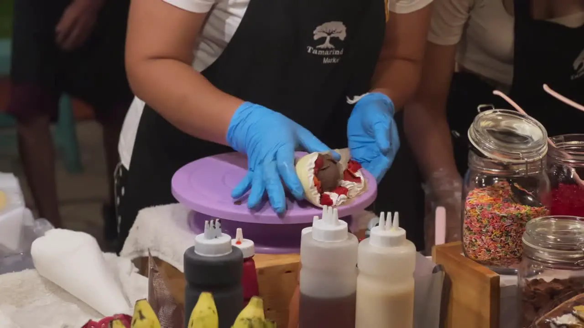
**Give me the direct distance from the rotating cake stand seen at column 233, row 213 to the blue latex glove seen at column 269, row 153. Answer in a sentence.**
The estimated distance from the blue latex glove seen at column 269, row 153 to the rotating cake stand seen at column 233, row 213 is 0.13 metres.

**Does the squeeze bottle seen at column 328, row 274 measure less than 0.1 metres from side to side? Return a boolean.**
True

**which one closer to camera, the blue latex glove seen at column 269, row 153 or the squeeze bottle seen at column 328, row 274? Answer in a sentence.**
Between the squeeze bottle seen at column 328, row 274 and the blue latex glove seen at column 269, row 153, the nearer to the camera turns out to be the squeeze bottle.

**check: width of the blue latex glove seen at column 269, row 153 < 0.2 metres? Return a boolean.**
True

